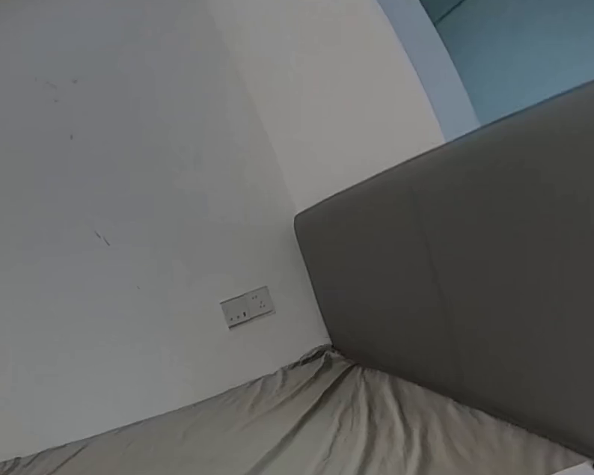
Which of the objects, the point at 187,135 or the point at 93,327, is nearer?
the point at 93,327

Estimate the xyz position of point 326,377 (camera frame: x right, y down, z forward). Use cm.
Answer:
(10.1, 41.2, 124.9)

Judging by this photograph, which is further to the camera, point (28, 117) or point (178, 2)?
point (178, 2)

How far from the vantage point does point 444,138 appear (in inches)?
30.98

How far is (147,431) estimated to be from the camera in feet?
3.83

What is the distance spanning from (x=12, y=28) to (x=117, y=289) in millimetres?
1140

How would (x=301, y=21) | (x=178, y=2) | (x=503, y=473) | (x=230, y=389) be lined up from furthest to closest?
1. (x=178, y=2)
2. (x=230, y=389)
3. (x=301, y=21)
4. (x=503, y=473)

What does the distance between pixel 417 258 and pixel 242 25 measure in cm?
100.2

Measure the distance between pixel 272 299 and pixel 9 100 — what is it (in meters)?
1.21

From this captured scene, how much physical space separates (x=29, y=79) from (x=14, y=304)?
0.85 meters

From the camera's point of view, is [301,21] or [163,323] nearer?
[301,21]

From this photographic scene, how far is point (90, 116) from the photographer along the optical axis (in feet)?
4.48

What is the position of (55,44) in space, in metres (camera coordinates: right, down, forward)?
(-0.829, -0.790, 1.357)

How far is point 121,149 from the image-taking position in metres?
1.39

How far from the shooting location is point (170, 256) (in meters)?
1.39

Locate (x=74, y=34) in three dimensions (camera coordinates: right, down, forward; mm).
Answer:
(-763, -831, 1386)

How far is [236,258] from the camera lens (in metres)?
1.47

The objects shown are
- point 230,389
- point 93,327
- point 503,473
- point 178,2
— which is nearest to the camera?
point 503,473

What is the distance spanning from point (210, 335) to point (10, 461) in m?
0.87

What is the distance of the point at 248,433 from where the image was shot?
98.8 cm

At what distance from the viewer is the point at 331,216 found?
46.98 inches

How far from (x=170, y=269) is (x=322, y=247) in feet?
1.68

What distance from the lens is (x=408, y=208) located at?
0.85m
